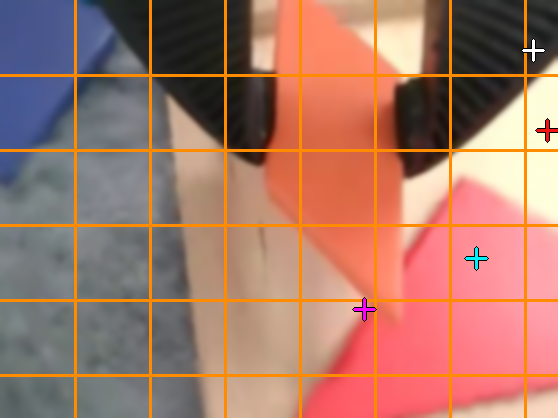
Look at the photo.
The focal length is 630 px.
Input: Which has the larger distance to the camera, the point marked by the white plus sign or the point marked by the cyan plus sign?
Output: the point marked by the cyan plus sign
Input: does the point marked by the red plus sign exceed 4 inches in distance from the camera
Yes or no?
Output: yes
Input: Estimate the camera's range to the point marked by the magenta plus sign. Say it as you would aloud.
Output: five inches
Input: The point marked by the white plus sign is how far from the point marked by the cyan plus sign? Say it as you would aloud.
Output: two inches
